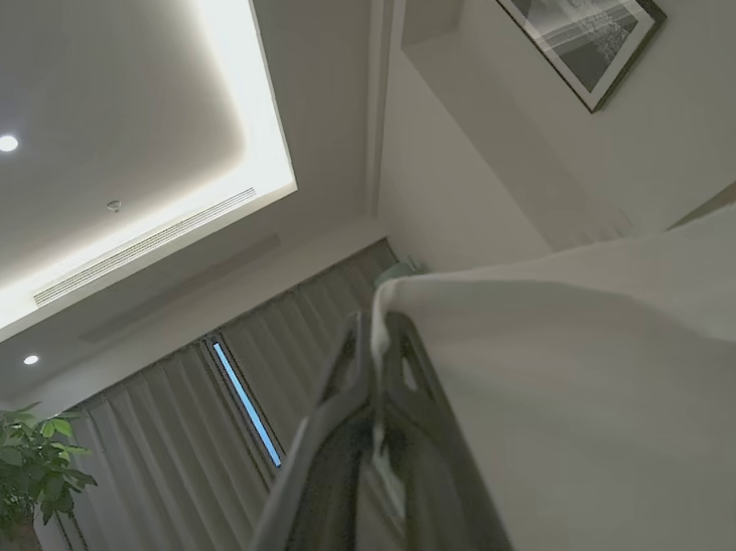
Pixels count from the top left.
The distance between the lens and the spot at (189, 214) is 296 centimeters.
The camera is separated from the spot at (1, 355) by 297 centimeters.
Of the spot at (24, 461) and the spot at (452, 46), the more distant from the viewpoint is the spot at (24, 461).
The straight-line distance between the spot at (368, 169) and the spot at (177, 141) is 127 centimeters.
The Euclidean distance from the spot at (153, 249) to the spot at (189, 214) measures 29 centimeters.
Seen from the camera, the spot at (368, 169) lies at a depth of 329 centimeters.
